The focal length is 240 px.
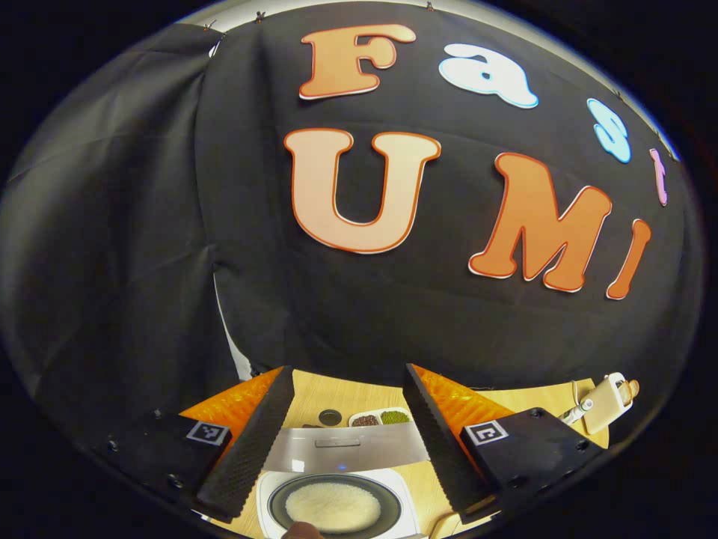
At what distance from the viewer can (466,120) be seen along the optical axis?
32.3cm

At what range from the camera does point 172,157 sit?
39.4 centimetres

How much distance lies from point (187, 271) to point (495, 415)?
719mm

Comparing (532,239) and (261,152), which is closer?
(532,239)

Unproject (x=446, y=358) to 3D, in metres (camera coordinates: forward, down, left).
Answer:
(0.594, 0.279, -0.247)

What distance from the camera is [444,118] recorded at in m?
0.33

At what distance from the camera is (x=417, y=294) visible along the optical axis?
1.701ft

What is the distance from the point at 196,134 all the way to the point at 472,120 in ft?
2.07

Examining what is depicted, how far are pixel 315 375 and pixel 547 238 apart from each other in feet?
2.20

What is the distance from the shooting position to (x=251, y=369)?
90.5 cm

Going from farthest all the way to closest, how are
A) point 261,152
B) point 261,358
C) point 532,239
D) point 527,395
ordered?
point 261,358 → point 527,395 → point 261,152 → point 532,239

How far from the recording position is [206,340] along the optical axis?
0.65m

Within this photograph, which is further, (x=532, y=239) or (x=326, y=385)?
(x=326, y=385)

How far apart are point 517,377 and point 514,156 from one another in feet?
2.36

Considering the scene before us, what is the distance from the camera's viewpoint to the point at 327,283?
56.5 centimetres

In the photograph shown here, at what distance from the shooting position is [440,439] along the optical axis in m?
0.07

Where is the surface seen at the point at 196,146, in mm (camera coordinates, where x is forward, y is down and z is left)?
(425, -357, 408)
